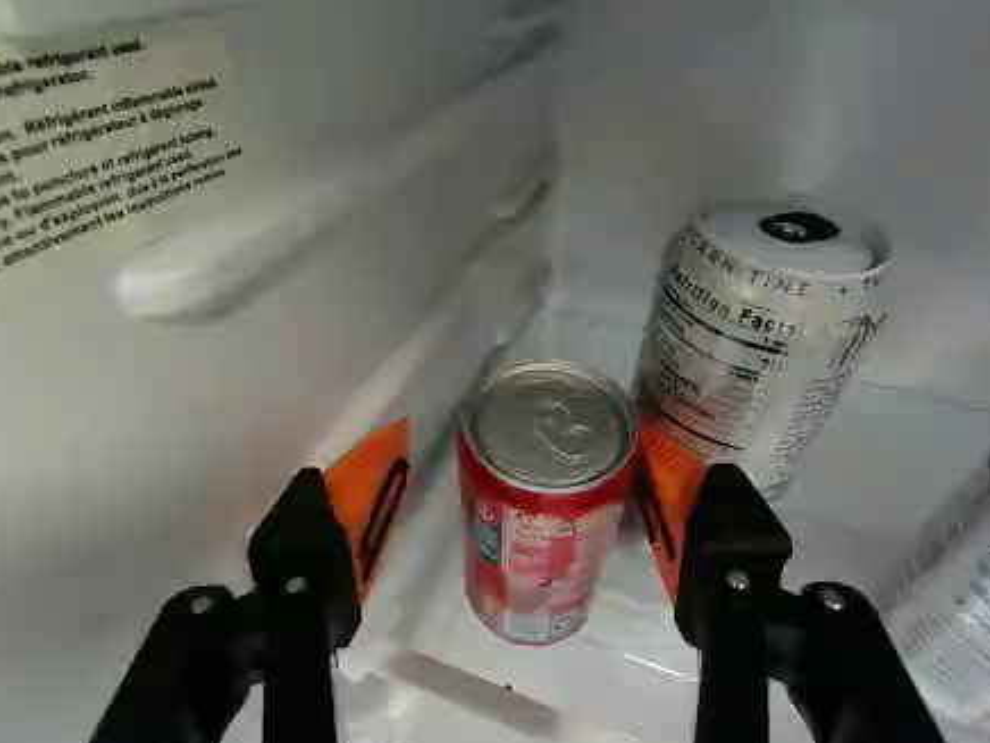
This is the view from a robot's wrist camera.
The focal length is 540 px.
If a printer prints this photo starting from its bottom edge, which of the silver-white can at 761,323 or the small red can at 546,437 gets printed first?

the small red can

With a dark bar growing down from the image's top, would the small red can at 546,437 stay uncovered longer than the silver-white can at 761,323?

yes

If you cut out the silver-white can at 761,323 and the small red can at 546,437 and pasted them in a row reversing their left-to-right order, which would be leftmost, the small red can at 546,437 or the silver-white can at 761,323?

the silver-white can

